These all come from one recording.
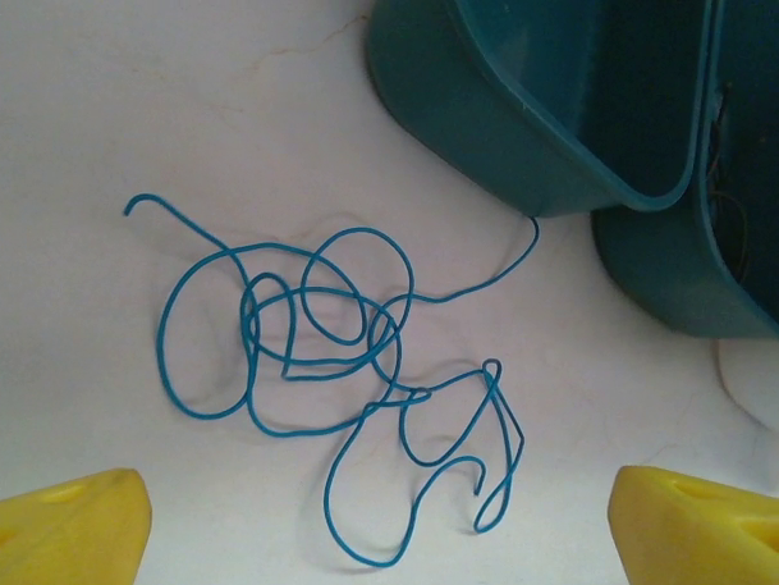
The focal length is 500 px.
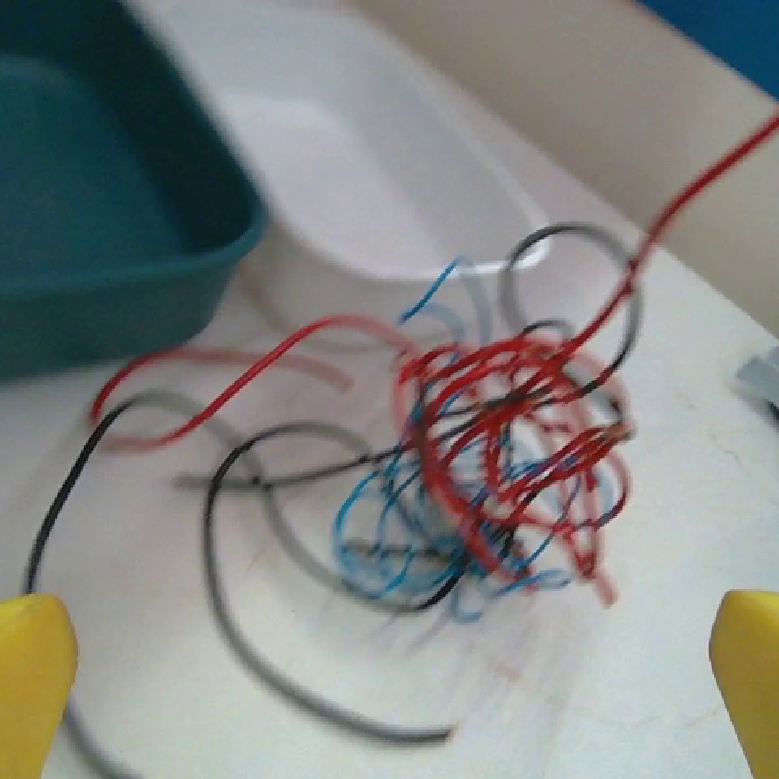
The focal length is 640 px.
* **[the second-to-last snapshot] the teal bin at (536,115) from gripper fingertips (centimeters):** 13.9
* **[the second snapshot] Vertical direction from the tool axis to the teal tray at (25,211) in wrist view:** up
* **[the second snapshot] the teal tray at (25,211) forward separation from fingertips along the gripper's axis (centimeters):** 23.5
